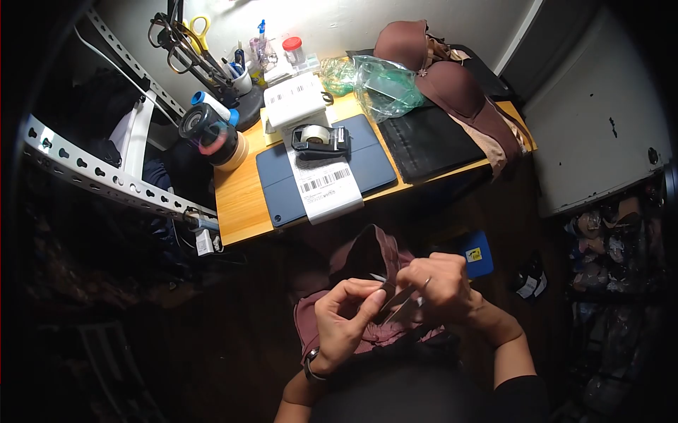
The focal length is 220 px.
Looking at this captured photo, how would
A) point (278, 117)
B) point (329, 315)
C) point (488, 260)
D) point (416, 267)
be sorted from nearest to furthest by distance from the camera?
point (416, 267), point (329, 315), point (278, 117), point (488, 260)

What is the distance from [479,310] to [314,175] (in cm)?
33.9

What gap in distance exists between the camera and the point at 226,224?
1.278ft

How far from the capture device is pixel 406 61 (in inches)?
14.45

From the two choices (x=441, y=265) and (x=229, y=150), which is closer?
(x=441, y=265)

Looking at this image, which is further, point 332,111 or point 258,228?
point 332,111

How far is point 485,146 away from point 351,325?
1.411ft

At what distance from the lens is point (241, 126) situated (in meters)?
0.424

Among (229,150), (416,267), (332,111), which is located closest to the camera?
(416,267)

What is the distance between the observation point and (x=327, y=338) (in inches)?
8.39

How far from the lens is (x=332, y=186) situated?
379mm

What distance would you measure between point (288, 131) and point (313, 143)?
0.080m

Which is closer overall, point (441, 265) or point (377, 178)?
point (441, 265)

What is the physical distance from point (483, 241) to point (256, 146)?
66.9cm

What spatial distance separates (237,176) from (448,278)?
0.423 metres

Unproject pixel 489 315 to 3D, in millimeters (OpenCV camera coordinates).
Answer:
(185, 133, 214)

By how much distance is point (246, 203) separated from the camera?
395mm

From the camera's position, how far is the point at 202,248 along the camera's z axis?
37.3 centimetres

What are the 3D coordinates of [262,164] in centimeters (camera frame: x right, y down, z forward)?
(-17.1, -10.0, 40.5)

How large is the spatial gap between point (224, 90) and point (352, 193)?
0.358m

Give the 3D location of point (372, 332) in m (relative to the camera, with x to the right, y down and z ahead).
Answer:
(0.052, 0.244, 0.395)

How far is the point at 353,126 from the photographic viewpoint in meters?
0.406

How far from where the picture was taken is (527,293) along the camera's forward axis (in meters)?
0.873
